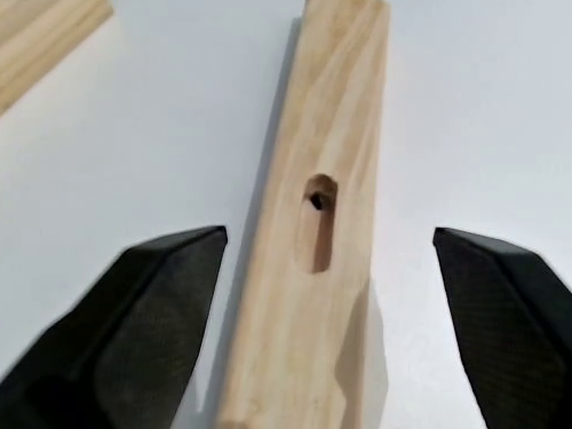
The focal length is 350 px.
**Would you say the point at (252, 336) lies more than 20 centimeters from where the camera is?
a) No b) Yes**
a)

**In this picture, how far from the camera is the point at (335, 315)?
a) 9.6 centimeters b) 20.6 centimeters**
a)

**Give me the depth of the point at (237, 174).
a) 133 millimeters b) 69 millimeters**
a)

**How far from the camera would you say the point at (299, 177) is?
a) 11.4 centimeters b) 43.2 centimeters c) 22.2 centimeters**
a)

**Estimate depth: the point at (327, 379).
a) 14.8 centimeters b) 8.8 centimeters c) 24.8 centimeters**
b)

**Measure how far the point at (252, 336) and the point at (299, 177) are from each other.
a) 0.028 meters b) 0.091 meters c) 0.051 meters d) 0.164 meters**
c)

